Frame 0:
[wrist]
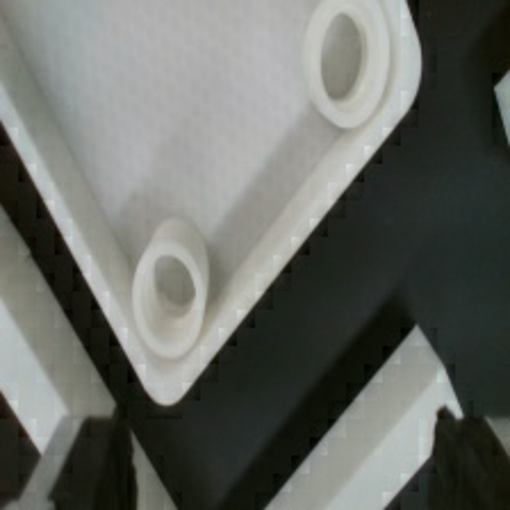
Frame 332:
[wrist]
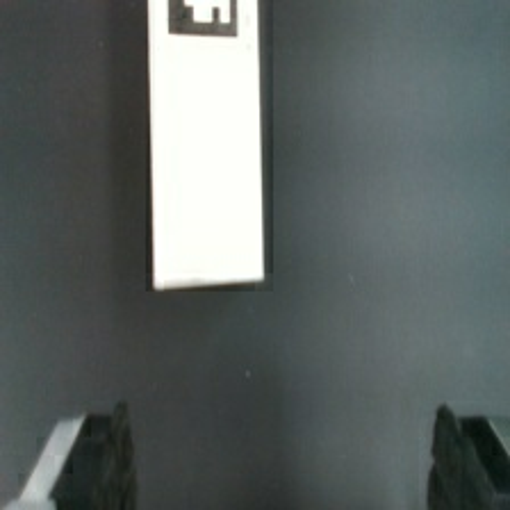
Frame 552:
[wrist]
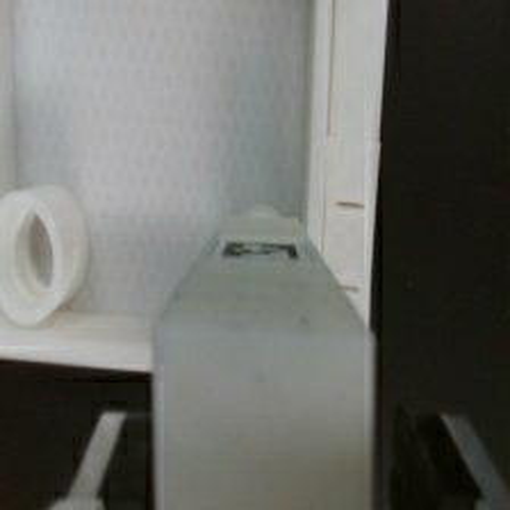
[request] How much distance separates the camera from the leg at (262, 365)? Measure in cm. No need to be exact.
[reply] 6 cm.
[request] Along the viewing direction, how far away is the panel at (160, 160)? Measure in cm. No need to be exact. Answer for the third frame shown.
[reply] 18 cm.
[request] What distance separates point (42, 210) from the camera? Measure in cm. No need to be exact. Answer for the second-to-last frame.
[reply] 12 cm.
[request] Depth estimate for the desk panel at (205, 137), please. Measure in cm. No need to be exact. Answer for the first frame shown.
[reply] 18 cm.
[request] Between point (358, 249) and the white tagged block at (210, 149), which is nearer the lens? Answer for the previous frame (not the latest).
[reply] The white tagged block at (210, 149).
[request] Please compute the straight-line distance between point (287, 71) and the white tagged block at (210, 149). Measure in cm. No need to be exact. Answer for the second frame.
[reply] 5 cm.
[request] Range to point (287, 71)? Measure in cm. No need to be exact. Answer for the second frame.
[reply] 14 cm.
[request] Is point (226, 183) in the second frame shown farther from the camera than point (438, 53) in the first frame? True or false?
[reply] False.
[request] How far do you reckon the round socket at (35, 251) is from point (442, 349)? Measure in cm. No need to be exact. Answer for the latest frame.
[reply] 21 cm.
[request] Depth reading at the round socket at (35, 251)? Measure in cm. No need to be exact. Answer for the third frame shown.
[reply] 18 cm.
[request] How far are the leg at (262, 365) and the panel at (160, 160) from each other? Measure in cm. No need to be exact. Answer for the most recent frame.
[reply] 13 cm.
